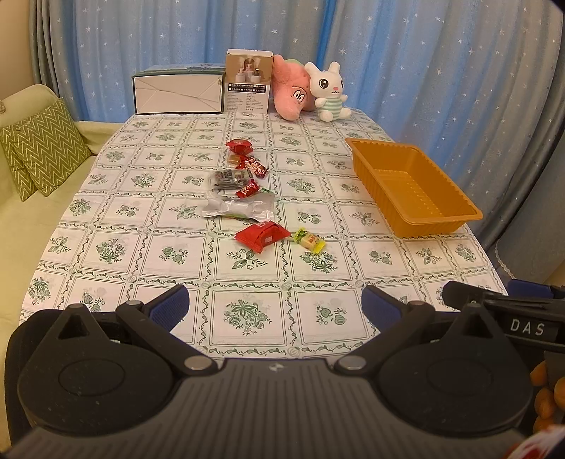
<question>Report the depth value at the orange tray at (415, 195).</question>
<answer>About 53.7 cm</answer>
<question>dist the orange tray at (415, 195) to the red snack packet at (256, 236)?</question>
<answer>About 39.3 cm</answer>
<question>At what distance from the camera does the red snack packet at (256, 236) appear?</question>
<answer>About 36.2 cm</answer>
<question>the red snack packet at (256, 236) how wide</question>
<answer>About 3.4 cm</answer>
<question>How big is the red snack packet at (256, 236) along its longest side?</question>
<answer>About 5.8 cm</answer>
